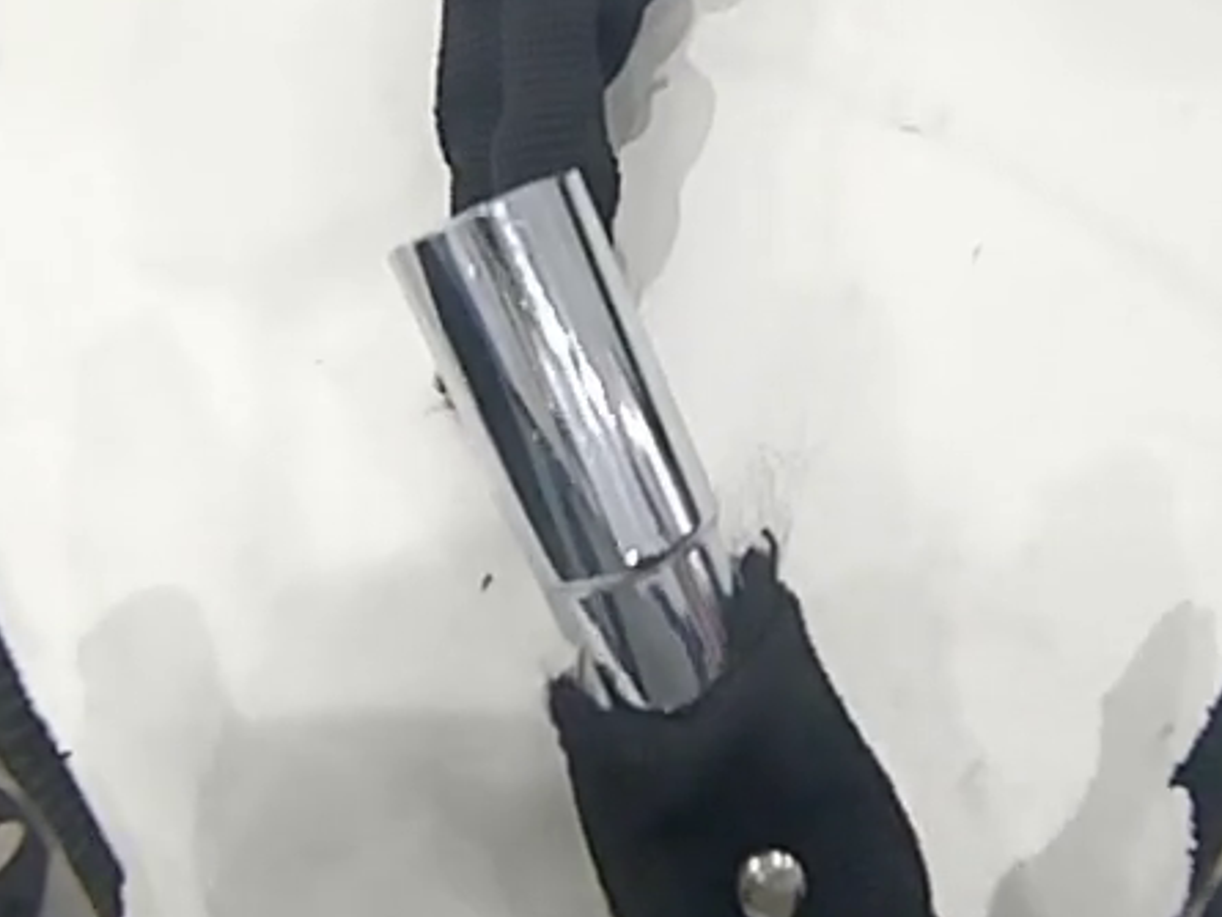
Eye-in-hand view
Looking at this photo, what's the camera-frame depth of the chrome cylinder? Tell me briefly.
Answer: It's roughly 11.2cm from the lens.
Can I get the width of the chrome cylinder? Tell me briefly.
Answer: Best guess: 1.7cm.
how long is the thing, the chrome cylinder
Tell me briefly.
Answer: 4.7cm.
